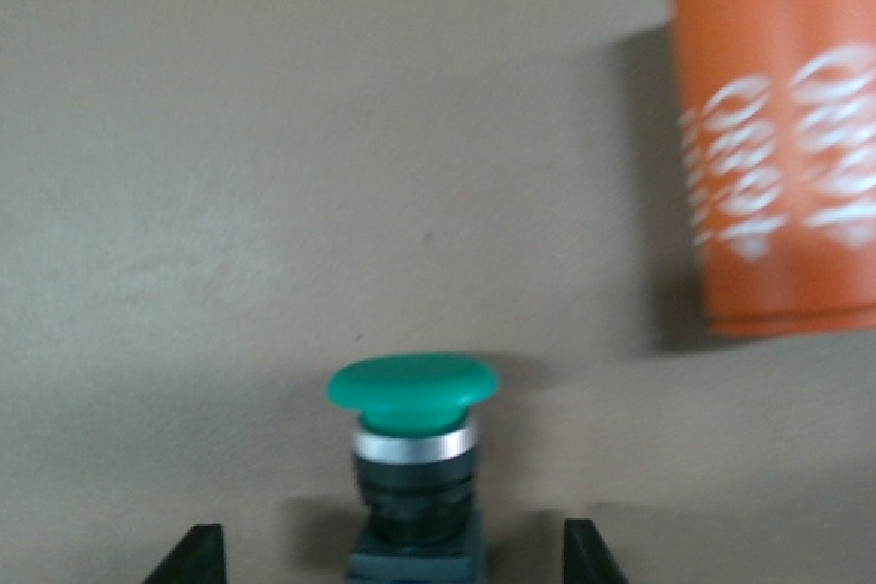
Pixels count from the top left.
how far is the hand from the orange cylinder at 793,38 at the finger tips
15.1 cm

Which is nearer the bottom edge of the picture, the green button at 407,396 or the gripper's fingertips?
the gripper's fingertips

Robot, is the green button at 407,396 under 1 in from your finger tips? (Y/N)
N

